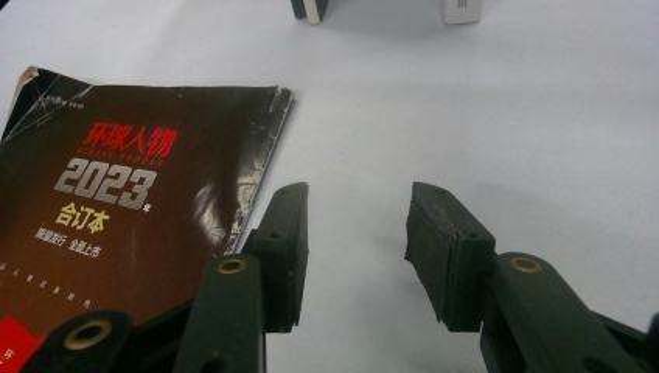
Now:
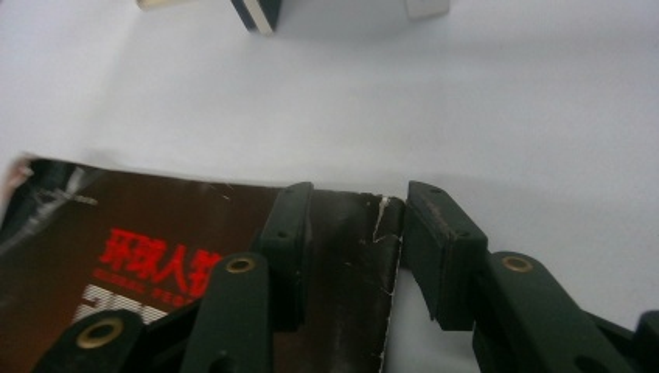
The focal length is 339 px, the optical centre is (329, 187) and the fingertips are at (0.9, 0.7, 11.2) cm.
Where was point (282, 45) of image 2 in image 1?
[326, 34]
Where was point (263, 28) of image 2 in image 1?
[312, 17]
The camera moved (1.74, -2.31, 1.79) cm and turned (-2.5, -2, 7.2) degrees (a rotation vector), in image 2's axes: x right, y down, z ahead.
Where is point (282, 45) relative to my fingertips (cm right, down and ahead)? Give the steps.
In image 1: (326, 34)
Lens distortion: small
Without the rotation = (326, 34) rotated by (2.5, 2, -7.2) degrees = (317, 17)
Shift in x = 317 − 282 = 35 px
Pixels from centre = 317 − 329 = -12 px
Depth = (focal length × move right − pixels from centre × move ahead) ÷ shift = (339 × 1.74 − (-12) × 1.79) ÷ 35 = (589.86 − (-21.48)) ÷ 35 = 611.34 ÷ 35 = 17.5 cm
Right of the camera = (x − centre x) × depth ÷ focal length = (282 − 329) × 17.5 ÷ 339 = -2.4 cm
Down from the camera = (y − centre y) × depth ÷ focal length = (45 − 187) × 17.5 ÷ 339 = -7.3 cm
From the fingertips = (right, down, depth) − fingertips = (-2.4, -7.3, 17.5) − (0.9, 0.7, 11.2) = (-3.3, -8.0, 6.3) cm
Would the fingertips close on that exact spot? no
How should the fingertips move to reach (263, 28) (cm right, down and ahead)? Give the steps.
In image 1: (312, 17)
Lens distortion: small
Without the rotation = (312, 17) rotated by (2.5, 2, -7.2) degrees = (301, 1)
Shift in x = 301 − 263 = 38 px
Pixels from centre = 301 − 329 = -28 px
Depth = (focal length × move right − pixels from centre × move ahead) ÷ shift = (339 × 1.74 − (-28) × 1.79) ÷ 38 = (589.86 − (-50.12)) ÷ 38 = 639.98 ÷ 38 = 16.8 cm
Right of the camera = (x − centre x) × depth ÷ focal length = (263 − 329) × 16.8 ÷ 339 = -3.3 cm
Down from the camera = (y − centre y) × depth ÷ focal length = (28 − 187) × 16.8 ÷ 339 = -7.9 cm
From the fingertips = (right, down, depth) − fingertips = (-3.3, -7.9, 16.8) − (0.9, 0.7, 11.2) = (-4.2, -8.6, 5.6) cm
Would the fingertips close on that exact spot? no
